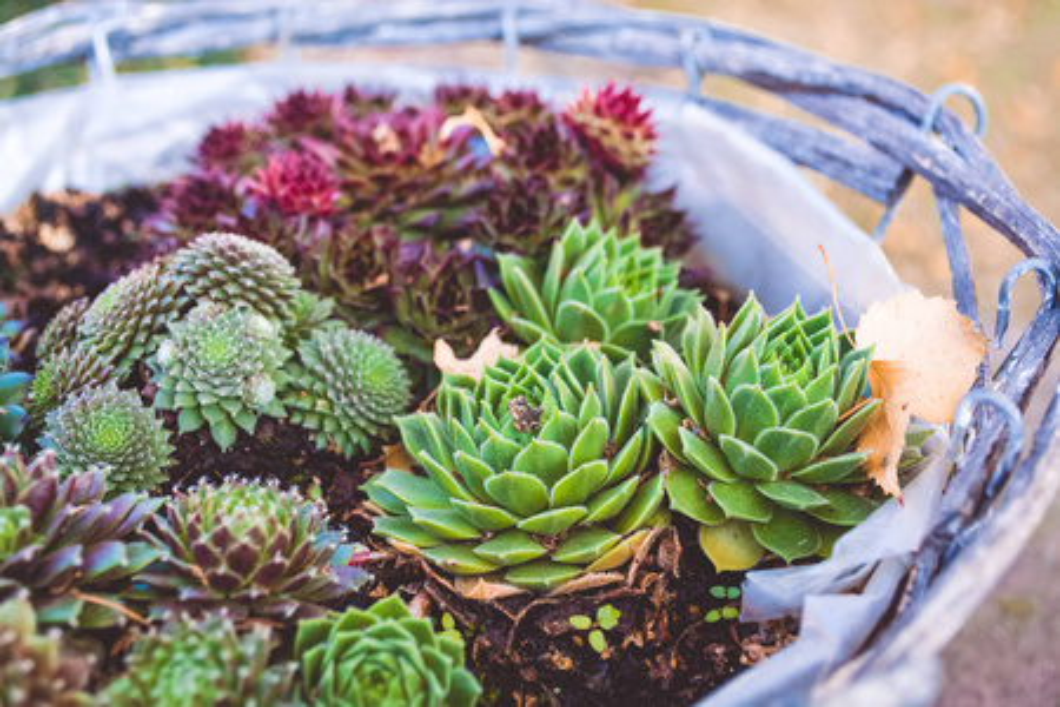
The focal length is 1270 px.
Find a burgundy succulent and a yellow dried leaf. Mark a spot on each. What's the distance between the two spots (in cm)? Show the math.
Burgundy succulent: at (613, 128), depth ~ 46.5 cm
Yellow dried leaf: at (912, 373), depth ~ 35.1 cm
Gap in the image plane ~ 11.6 cm
Depth gap = 46.5 - 35.1 = 11.4 cm
Straight-line distance = sqrt(gap in the image plane**2 + depth gap**2) = sqrt(11.6**2 + 11.4**2) = 16.3 cm
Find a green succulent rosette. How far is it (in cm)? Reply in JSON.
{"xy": [528, 472], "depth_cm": 35.4}
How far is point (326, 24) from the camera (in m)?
0.554
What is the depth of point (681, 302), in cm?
43.3
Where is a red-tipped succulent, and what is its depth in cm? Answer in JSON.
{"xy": [297, 184], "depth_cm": 44.1}
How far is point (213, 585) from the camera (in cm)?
32.8
